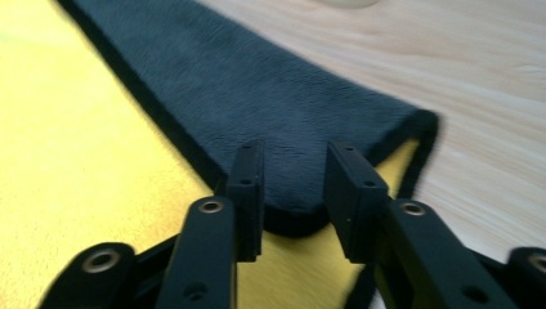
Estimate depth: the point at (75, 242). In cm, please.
The camera is 10.1cm from the point at (75, 242).

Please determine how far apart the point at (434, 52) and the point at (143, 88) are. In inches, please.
Close to 7.8in.

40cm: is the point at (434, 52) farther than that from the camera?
No.

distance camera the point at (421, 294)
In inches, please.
2.0in.

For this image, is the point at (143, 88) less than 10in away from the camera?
Yes.

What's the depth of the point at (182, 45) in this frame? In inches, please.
7.1in, roughly.

